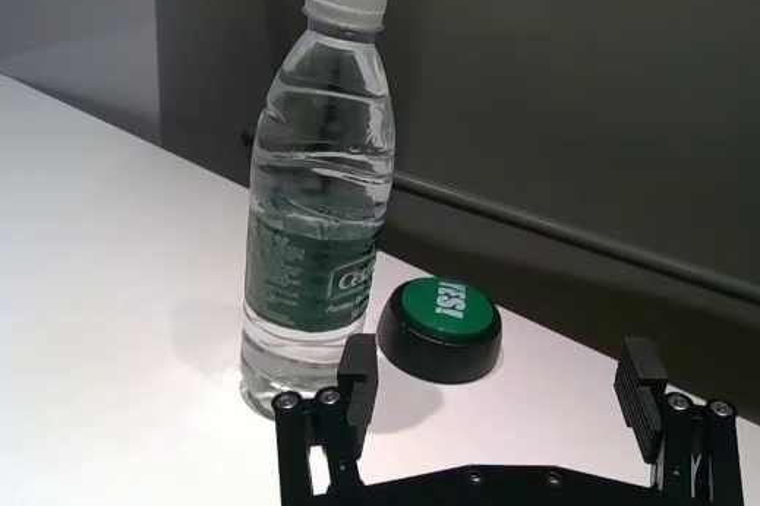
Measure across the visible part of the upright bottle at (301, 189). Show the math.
Real span ≈ 6.2 cm
Endpoints: (249, 184), (389, 199)
Apparent span = sqrt((389 - 249)^2 + (199 - 184)^2) = 141 px
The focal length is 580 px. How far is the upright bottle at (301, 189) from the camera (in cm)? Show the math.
Depth = focal length * real span / apparent span = 580 * 6.2 / 141 = 25.5 cm
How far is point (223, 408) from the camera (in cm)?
30.8
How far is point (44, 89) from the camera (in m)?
0.606
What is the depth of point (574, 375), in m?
0.403
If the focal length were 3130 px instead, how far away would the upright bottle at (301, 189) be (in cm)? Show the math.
Depth = focal length * real span / apparent span = 3130 * 6.2 / 141 = 137.6 cm
